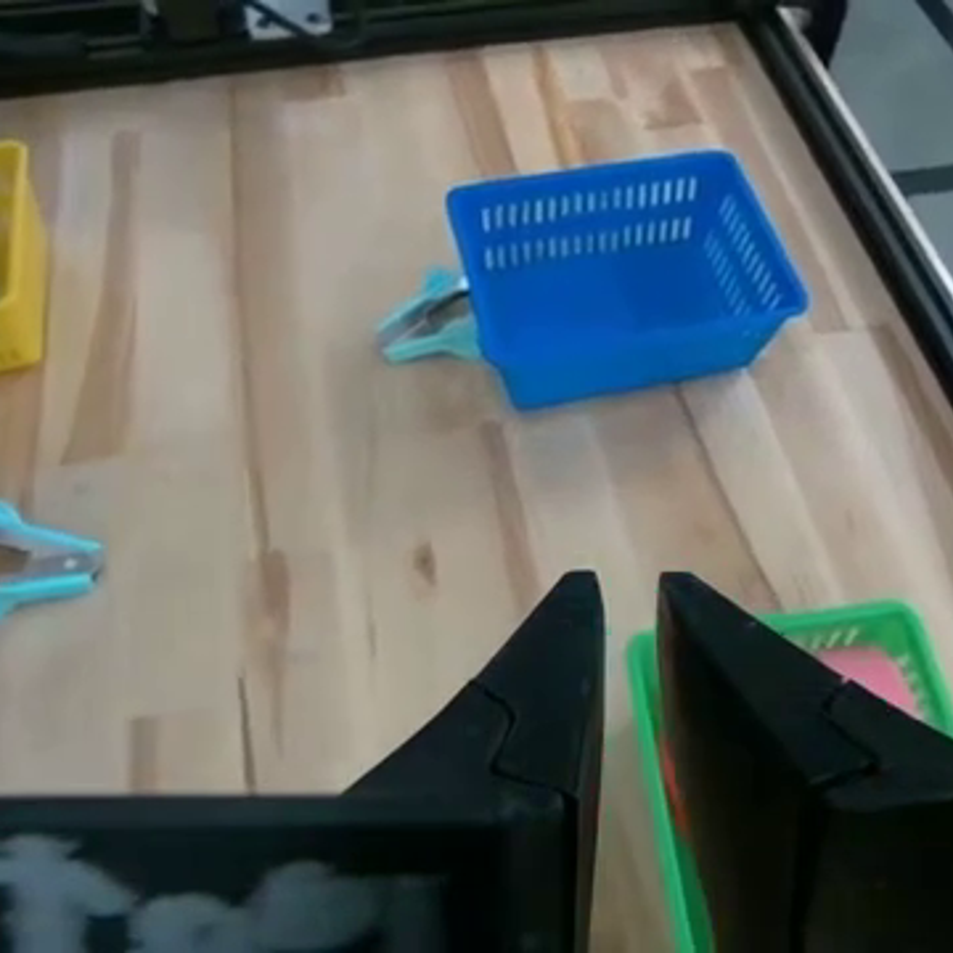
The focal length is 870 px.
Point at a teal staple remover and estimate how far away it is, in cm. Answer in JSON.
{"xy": [54, 570], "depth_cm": 37.4}
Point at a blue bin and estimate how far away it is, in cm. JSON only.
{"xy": [636, 289], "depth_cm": 47.8}
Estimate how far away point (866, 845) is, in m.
0.055
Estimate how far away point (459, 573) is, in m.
0.389
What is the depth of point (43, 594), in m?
0.368
